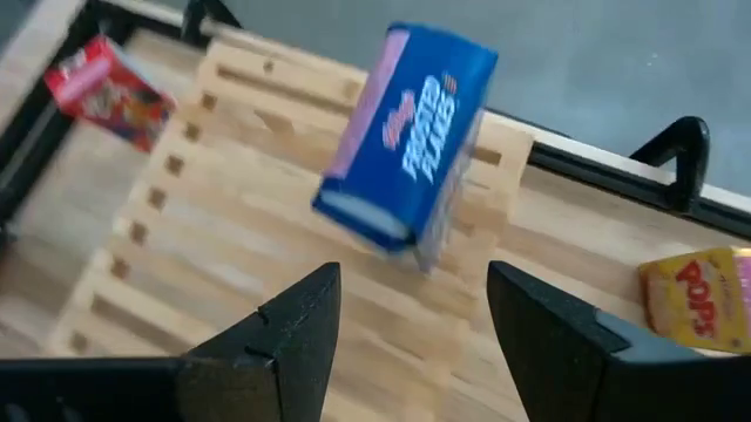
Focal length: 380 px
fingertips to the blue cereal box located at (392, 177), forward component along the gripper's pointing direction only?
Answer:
1.3 centimeters
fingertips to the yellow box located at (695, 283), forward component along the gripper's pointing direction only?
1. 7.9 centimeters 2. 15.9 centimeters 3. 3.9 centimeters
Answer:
2. 15.9 centimeters
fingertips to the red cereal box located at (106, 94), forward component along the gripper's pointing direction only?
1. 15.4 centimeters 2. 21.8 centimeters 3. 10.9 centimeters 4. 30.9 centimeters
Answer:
4. 30.9 centimeters
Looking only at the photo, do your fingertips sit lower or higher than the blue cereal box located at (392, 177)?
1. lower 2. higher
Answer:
1. lower
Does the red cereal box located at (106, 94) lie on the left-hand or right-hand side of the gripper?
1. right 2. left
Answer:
2. left
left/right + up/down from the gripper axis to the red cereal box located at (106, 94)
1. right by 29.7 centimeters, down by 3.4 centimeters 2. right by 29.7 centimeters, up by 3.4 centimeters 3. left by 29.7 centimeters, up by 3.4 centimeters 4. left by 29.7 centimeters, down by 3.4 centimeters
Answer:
3. left by 29.7 centimeters, up by 3.4 centimeters
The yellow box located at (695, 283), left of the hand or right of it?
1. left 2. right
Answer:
2. right
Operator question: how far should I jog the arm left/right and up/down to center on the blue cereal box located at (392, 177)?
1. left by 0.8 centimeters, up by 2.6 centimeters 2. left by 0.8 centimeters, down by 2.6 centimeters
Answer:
1. left by 0.8 centimeters, up by 2.6 centimeters
